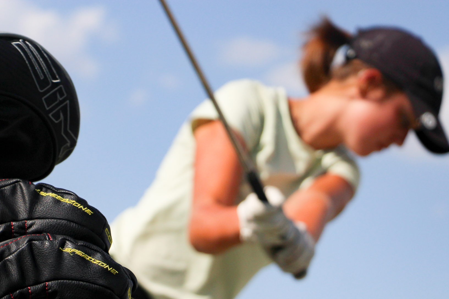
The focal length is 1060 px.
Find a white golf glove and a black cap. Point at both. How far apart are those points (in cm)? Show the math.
White golf glove: pixel (275, 230), depth ≈ 179.9 cm
Black cap: pixel (408, 76), depth ≈ 198.5 cm
Offset across the image ≈ 39.1 cm
Depth offset = 198.5 - 179.9 = 18.6 cm
Straight-line distance = √(offset across the image² + depth offset²) = √(39.1² + 18.6²) = 43.3 cm
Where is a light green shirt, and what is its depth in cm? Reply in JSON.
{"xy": [172, 205], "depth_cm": 183.2}
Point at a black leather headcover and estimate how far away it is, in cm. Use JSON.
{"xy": [13, 292], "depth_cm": 117.3}
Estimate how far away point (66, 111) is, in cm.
130.3
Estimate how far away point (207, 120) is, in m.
1.880
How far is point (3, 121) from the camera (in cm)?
128.7
